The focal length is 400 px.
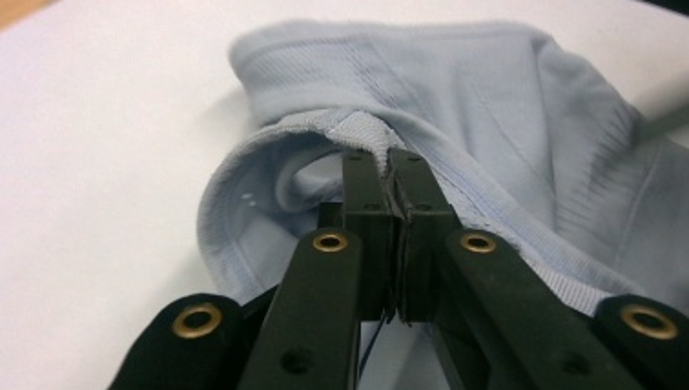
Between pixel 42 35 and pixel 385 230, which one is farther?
pixel 42 35

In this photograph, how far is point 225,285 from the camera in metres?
0.160

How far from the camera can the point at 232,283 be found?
0.160 metres

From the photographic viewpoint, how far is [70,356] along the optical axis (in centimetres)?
16.8

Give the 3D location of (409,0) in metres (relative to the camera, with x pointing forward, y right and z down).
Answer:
(0.317, 0.052, -0.156)

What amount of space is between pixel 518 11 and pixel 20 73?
357 millimetres

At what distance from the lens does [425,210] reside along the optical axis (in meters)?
0.086

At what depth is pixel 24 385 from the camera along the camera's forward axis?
0.529 ft

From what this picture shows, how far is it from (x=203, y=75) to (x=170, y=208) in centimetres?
10.0

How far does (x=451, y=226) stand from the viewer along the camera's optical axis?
0.276 feet

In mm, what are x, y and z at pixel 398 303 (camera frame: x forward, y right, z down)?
(93, 13, 26)

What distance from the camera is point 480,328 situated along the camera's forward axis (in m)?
0.062

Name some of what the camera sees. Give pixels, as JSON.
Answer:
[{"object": "light blue garment", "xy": [476, 115]}]

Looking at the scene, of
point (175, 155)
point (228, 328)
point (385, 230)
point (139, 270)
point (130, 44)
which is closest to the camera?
point (228, 328)

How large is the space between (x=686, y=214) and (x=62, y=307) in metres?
0.308

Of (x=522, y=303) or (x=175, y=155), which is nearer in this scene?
(x=522, y=303)

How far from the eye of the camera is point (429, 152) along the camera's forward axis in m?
0.165

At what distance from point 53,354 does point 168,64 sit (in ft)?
0.597
